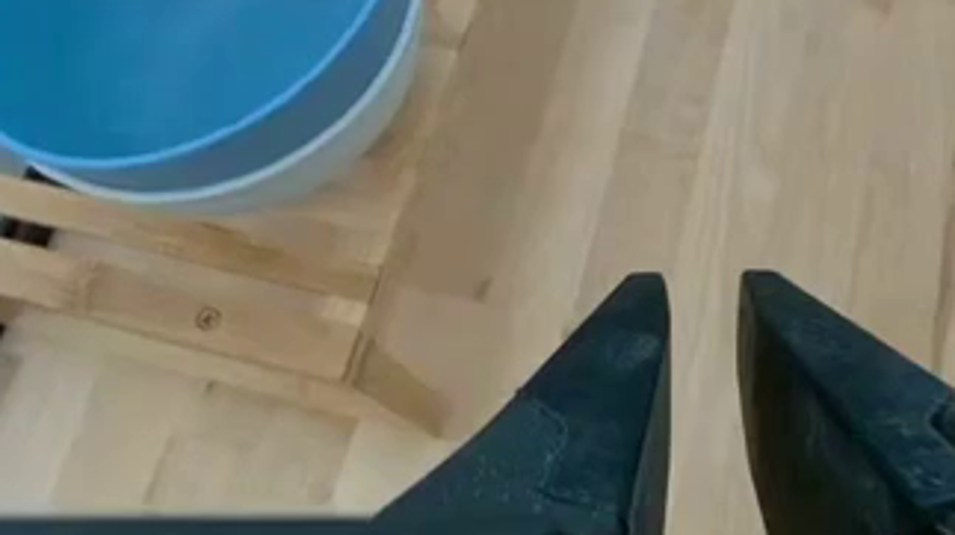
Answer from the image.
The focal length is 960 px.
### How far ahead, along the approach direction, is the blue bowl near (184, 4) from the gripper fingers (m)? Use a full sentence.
The fingertips would draw level with the blue bowl near (184, 4) after a forward move of 0.258 meters.

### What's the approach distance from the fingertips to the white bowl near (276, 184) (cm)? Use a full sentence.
The approach depth from the fingertips to the white bowl near (276, 184) is about 18.3 centimeters.

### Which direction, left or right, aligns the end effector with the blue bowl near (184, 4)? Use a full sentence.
Relative to the end effector, the blue bowl near (184, 4) falls on the left.

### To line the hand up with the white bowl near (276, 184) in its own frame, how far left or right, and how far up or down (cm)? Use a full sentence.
Aligning the claw with the white bowl near (276, 184) in the tool frame takes 12.0 centimeters to the left and 5.9 centimeters down.

